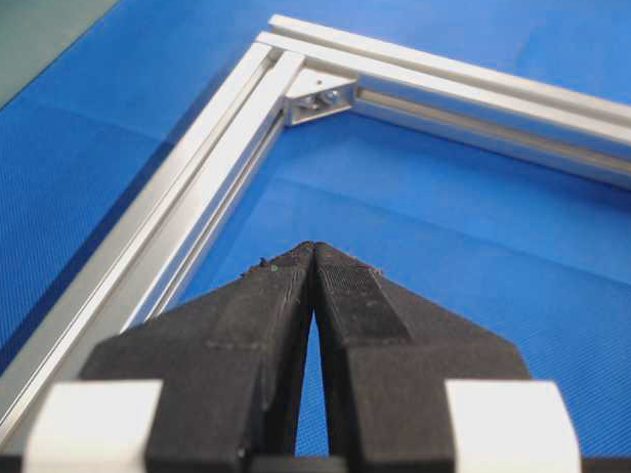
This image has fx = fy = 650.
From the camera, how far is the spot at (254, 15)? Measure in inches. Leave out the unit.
16.1
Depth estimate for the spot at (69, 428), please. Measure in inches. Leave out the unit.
2.5
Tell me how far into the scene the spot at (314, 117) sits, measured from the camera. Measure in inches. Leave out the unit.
13.3
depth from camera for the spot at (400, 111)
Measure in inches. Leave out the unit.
13.4
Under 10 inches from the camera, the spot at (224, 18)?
No.
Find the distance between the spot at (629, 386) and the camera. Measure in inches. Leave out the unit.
10.3
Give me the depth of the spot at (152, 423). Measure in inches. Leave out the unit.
2.5
